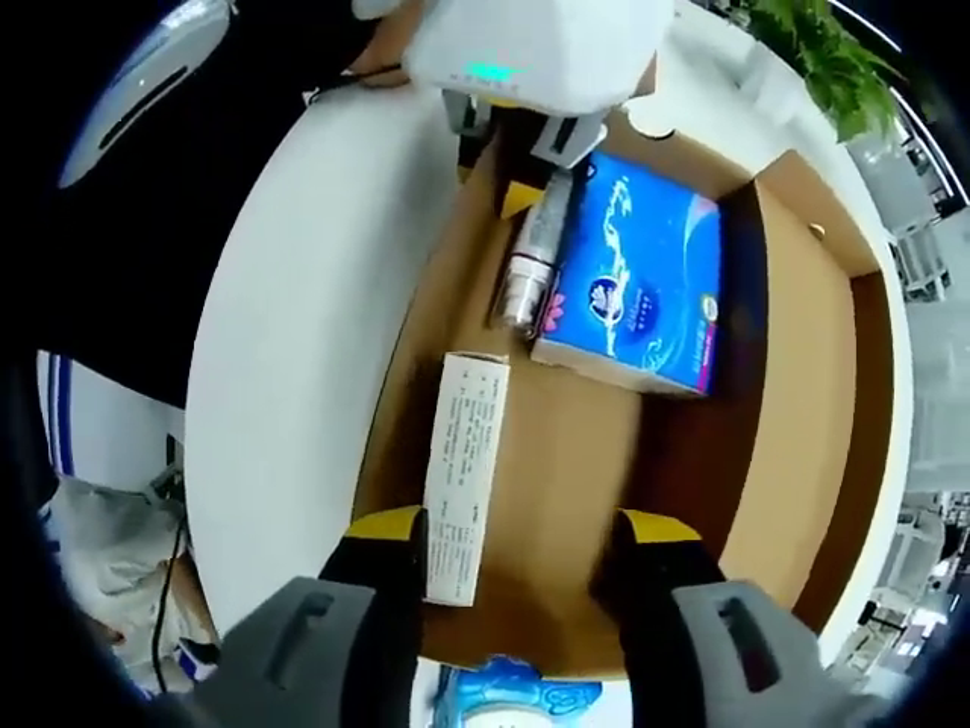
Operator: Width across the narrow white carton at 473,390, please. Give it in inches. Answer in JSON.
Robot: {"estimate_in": 1.0}
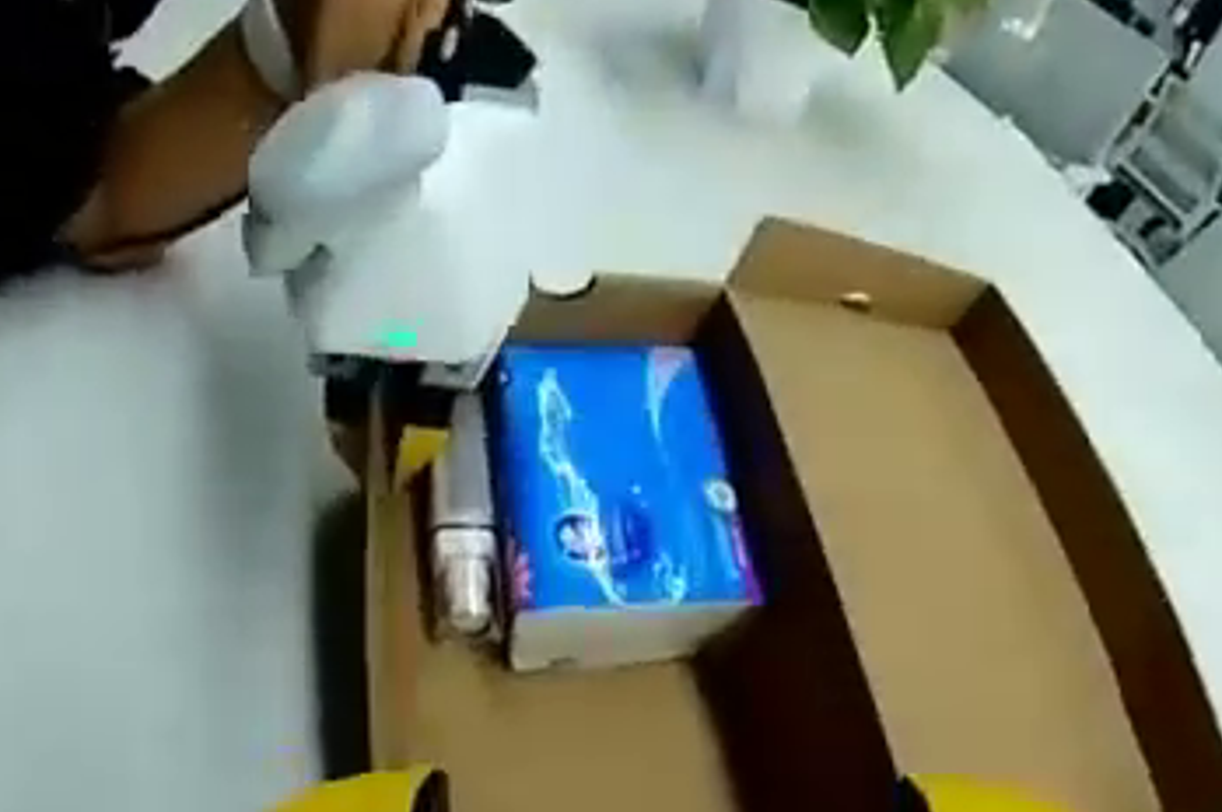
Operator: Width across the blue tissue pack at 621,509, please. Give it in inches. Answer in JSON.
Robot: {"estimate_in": 3.7}
